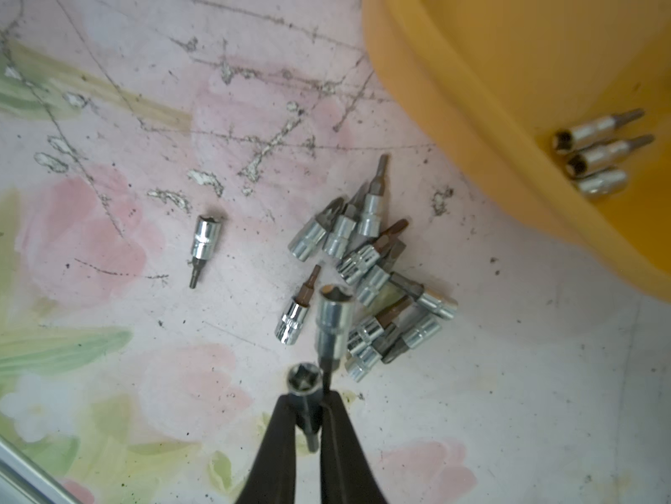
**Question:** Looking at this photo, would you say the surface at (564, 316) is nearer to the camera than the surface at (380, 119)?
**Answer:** no

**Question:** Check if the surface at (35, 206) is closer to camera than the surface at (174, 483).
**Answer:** yes

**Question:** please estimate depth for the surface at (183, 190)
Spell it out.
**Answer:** thirteen centimetres

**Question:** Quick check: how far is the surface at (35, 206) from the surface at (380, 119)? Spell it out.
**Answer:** seventeen centimetres

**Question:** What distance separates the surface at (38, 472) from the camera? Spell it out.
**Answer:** fifteen centimetres

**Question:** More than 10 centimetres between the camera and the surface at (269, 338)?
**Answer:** yes

